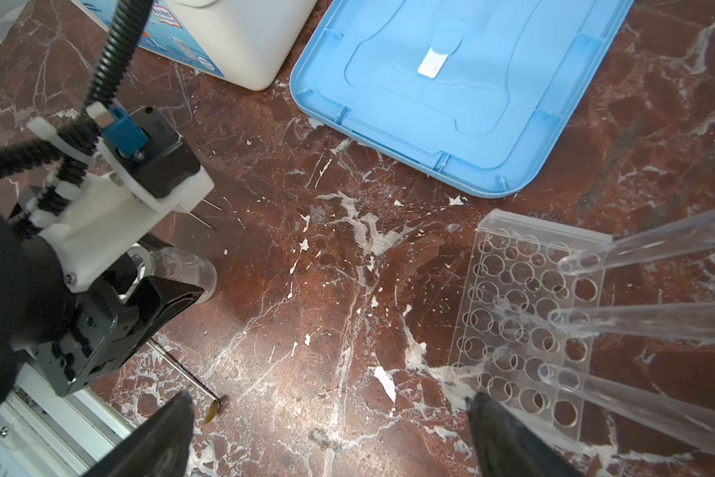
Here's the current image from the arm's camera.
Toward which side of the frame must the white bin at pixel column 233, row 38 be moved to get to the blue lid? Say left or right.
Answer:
right
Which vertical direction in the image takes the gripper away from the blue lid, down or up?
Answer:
down
